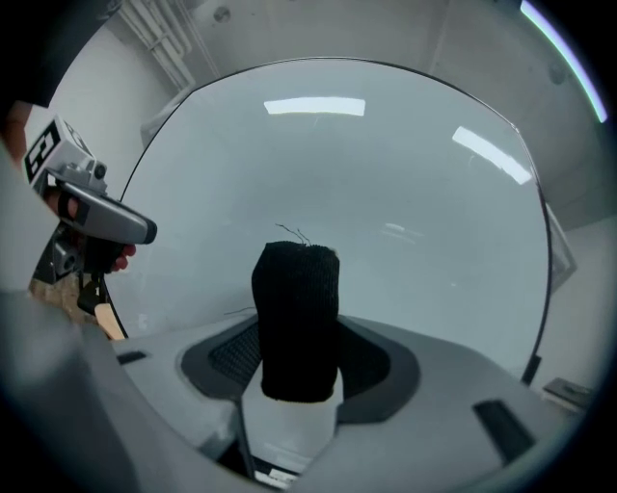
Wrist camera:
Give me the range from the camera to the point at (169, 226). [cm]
19.7
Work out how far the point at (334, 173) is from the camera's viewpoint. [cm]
16.4
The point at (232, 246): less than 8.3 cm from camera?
No.
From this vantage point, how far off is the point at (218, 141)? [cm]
20.9
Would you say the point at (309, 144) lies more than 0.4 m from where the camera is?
No.
